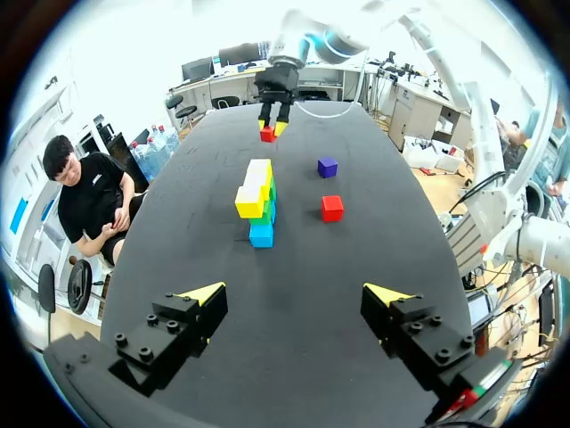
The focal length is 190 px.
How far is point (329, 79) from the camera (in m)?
2.27
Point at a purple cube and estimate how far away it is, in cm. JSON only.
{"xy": [327, 164], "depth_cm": 36.0}
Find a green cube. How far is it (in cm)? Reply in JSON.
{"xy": [265, 218], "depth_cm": 26.3}
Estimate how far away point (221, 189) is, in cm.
37.1
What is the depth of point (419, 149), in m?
1.51
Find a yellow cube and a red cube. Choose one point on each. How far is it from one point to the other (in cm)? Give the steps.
Yellow cube: at (248, 198), depth ≈ 23.0 cm
Red cube: at (331, 204), depth ≈ 29.6 cm
Difference in the image plane ≈ 11.8 cm
Depth difference = 29.6 − 23.0 = 6.6 cm
Straight-line distance = √(difference in the image plane² + depth difference²) = √(11.8² + 6.6²) = 13.5 cm
